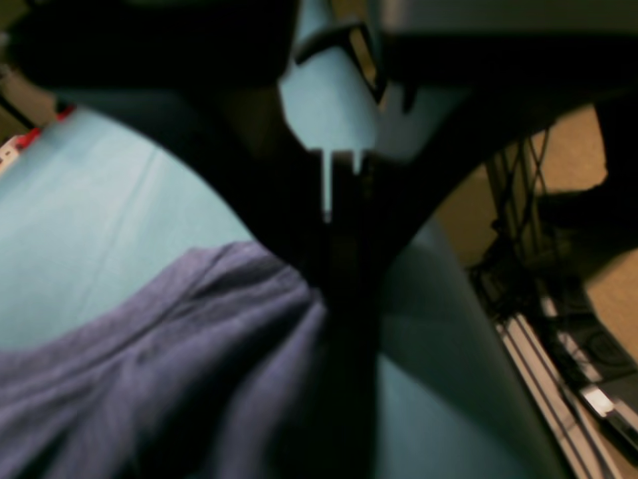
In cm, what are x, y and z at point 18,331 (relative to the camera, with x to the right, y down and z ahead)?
(-17.2, 5.3, 21.0)

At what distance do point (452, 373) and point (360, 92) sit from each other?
0.174 meters

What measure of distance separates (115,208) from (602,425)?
0.761 metres

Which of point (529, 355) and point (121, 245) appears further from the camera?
point (529, 355)

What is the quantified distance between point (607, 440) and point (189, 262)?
28.55 inches

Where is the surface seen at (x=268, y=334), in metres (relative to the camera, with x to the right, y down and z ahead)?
(-0.018, 0.034, 0.126)

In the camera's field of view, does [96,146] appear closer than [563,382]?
Yes

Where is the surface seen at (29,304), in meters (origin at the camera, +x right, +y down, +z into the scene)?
(-0.179, 0.040, 0.228)

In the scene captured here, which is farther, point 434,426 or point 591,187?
point 591,187

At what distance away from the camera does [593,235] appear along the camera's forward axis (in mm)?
821

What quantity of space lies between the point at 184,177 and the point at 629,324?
33.26 inches

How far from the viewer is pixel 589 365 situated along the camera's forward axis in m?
0.624

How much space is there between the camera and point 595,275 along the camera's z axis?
76.3 centimetres

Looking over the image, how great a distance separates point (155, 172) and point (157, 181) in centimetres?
2.1

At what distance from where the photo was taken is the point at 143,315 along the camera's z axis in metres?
0.156

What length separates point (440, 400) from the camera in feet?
0.304

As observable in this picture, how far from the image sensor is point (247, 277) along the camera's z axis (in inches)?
5.82

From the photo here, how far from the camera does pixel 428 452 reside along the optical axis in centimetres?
8.6

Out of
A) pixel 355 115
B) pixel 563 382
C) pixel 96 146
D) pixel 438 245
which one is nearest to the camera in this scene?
pixel 438 245

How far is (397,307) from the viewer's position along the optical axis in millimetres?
116

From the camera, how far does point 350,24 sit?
0.288 metres

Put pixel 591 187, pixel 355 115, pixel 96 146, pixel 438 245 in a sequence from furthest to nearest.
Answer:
pixel 591 187 → pixel 96 146 → pixel 355 115 → pixel 438 245
